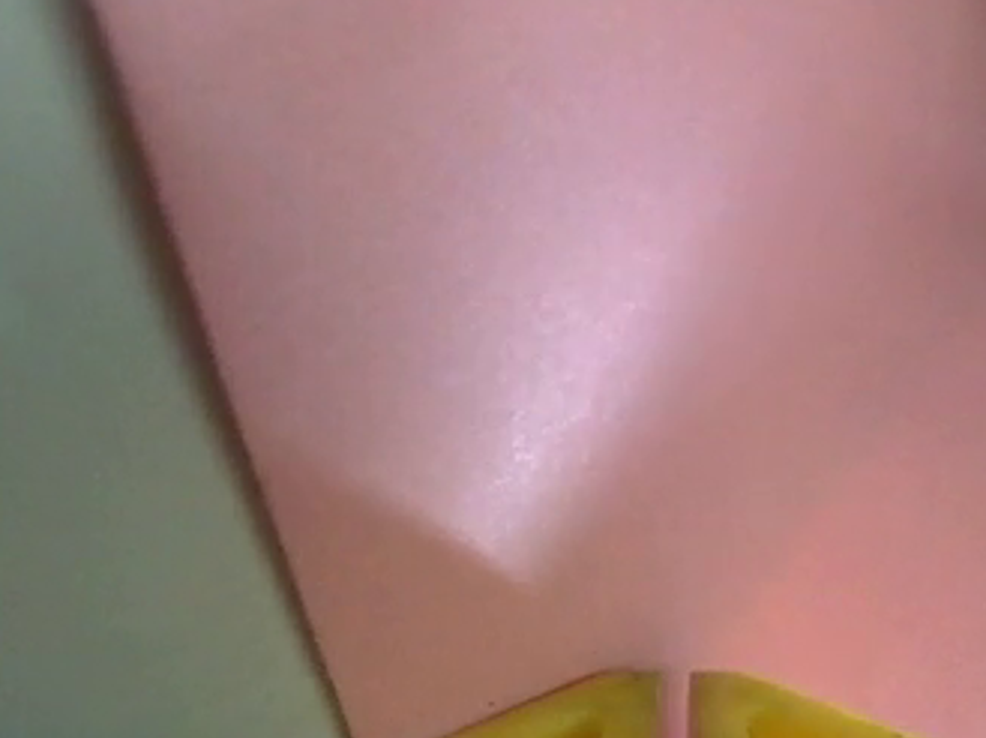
planar TCP move to the pink paper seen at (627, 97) (inches; use signs: + is right and down): [0, -2]
depth at the pink paper (inches): 3
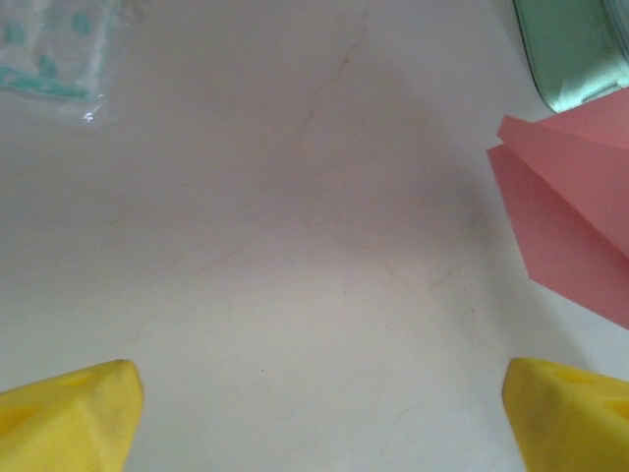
planar TCP move to the paper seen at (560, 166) (inches; positive means right and down): [6, 0]
depth at the paper (inches): 9
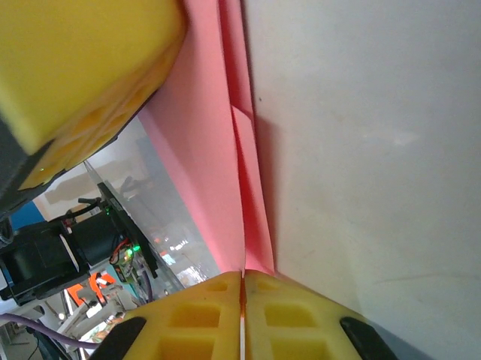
depth at the pink sheet seen at (206, 149) (inches): 3
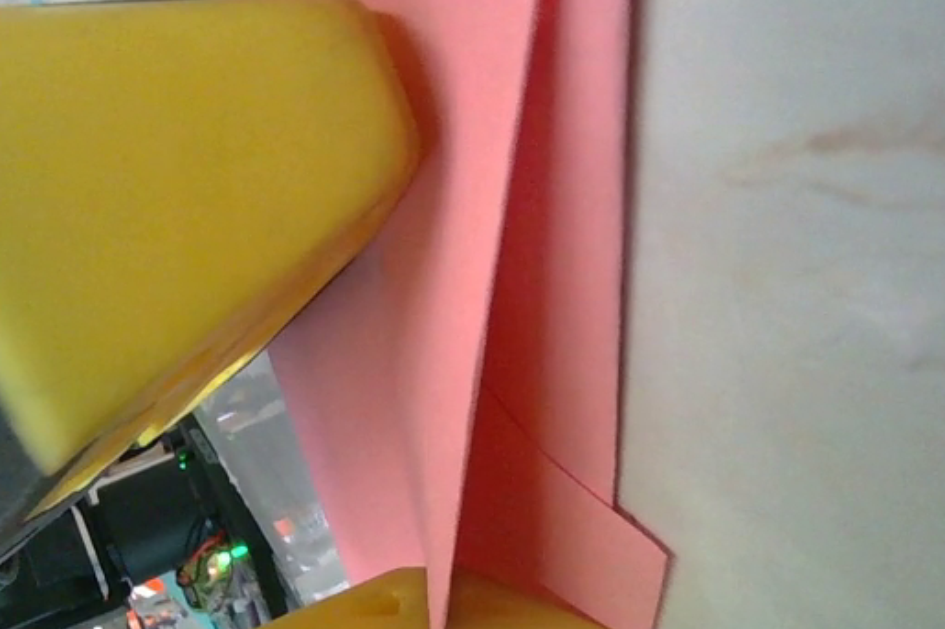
depth at the paper seen at (380, 364) (inches): 3
